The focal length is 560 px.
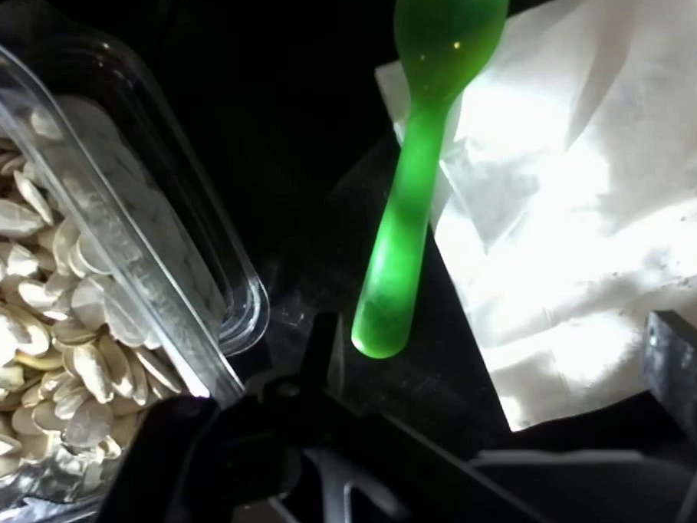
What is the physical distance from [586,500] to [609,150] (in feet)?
0.451

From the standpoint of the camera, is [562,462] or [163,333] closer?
[562,462]

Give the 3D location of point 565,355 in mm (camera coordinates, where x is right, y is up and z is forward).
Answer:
(89, -39, 225)

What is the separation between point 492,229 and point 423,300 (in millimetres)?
39

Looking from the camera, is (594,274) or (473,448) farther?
(473,448)

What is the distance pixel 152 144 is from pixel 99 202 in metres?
0.051

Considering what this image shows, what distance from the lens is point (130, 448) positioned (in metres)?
0.100

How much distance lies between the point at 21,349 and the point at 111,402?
3.1cm

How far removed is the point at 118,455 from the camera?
0.183m

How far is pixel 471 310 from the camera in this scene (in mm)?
219

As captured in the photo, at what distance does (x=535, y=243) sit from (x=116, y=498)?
0.162 metres

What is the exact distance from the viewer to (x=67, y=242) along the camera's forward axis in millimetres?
166

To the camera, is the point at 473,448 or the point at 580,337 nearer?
the point at 580,337

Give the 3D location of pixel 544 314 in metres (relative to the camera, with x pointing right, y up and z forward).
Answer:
(0.077, -0.021, 0.217)

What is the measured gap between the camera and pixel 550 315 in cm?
21.7

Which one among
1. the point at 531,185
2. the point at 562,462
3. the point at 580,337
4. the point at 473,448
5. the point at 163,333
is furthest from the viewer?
the point at 473,448

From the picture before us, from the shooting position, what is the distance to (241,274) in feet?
0.717

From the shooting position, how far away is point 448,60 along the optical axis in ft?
0.544

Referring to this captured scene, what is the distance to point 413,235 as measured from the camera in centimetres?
19.7

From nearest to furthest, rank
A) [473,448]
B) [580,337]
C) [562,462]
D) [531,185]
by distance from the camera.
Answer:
[562,462] → [531,185] → [580,337] → [473,448]

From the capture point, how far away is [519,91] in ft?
0.591

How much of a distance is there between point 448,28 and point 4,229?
13.8 centimetres

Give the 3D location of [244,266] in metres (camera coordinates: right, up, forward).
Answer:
(-0.039, -0.002, 0.217)
